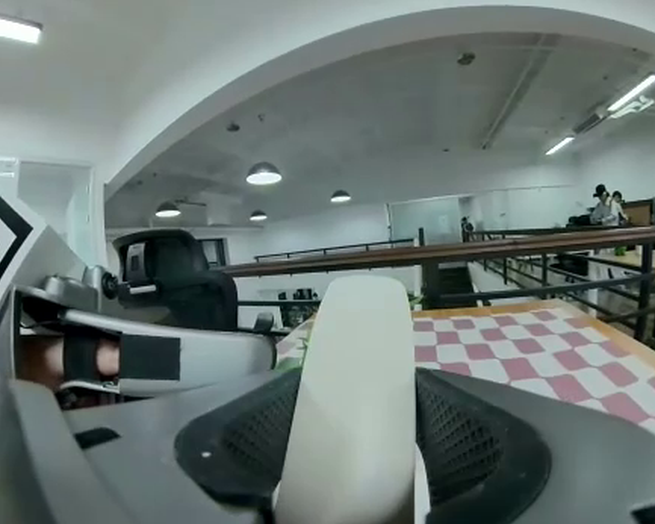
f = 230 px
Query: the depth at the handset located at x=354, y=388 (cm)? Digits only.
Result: 8.5
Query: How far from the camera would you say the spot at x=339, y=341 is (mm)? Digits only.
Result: 101
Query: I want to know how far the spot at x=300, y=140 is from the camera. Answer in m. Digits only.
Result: 4.582
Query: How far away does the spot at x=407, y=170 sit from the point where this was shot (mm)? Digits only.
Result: 5599
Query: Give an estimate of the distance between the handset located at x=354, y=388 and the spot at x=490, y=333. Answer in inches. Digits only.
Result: 24.9
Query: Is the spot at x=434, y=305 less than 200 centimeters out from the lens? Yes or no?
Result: yes
